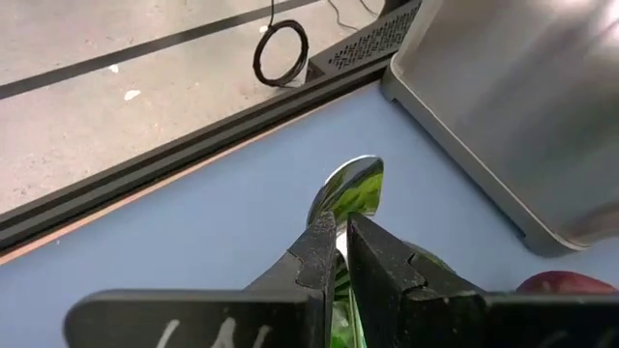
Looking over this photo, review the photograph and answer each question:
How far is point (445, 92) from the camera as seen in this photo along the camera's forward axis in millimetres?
286

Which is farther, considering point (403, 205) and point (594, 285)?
point (403, 205)

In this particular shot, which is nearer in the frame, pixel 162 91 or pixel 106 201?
pixel 106 201

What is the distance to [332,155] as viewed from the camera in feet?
1.02

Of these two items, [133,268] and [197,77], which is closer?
[133,268]

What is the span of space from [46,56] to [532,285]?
4.917 ft

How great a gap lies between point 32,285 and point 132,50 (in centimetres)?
121.8

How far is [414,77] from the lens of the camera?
307mm

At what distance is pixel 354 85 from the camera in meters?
0.35

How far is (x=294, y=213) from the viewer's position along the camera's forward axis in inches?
10.93

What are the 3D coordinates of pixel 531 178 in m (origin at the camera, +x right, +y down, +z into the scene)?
(0.181, 0.001, 0.257)

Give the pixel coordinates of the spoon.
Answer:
[353, 187]

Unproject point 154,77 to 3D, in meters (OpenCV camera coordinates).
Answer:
(-0.569, -0.358, 1.123)

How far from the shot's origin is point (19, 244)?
8.92 inches

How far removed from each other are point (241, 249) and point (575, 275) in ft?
0.80

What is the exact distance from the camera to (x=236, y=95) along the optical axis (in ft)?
3.82

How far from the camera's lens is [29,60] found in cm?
108.1

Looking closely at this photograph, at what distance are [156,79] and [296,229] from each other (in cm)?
108.7
